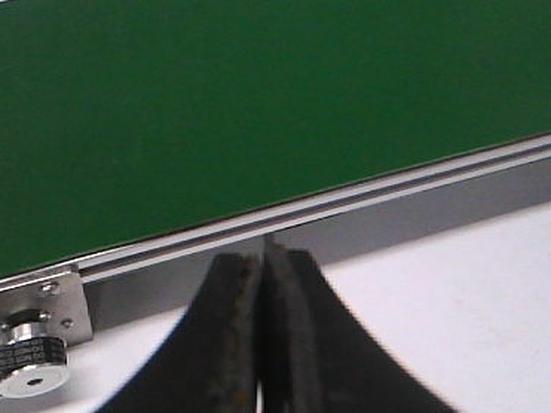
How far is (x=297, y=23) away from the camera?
35.8cm

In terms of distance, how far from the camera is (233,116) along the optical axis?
325 millimetres

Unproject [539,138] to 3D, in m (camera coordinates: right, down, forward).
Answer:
(0.120, -0.031, 0.334)

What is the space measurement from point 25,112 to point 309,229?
149 mm

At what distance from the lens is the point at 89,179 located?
0.989 feet

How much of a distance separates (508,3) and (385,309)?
0.170 metres

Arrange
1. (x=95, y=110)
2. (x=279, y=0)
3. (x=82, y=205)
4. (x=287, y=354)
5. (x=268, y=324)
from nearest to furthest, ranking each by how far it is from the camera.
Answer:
(x=287, y=354), (x=268, y=324), (x=82, y=205), (x=95, y=110), (x=279, y=0)

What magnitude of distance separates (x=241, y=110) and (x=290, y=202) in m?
0.051

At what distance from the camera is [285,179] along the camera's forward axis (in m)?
0.309

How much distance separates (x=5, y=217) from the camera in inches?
11.39

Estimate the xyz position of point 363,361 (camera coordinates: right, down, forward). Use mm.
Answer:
(10, 18, 87)

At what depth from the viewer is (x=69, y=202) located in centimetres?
29.5

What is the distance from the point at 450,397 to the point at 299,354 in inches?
10.68

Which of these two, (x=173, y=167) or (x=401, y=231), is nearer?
(x=173, y=167)

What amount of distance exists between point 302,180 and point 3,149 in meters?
0.127

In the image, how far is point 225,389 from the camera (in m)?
0.080

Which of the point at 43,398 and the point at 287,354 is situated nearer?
the point at 287,354

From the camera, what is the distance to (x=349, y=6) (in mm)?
367

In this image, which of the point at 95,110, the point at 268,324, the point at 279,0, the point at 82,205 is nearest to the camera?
the point at 268,324

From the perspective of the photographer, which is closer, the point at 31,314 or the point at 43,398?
the point at 31,314

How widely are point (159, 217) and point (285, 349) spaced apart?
0.205 metres

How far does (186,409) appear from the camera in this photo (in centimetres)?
7.6

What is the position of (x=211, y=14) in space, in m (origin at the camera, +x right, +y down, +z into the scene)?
(-0.032, -0.096, 0.357)
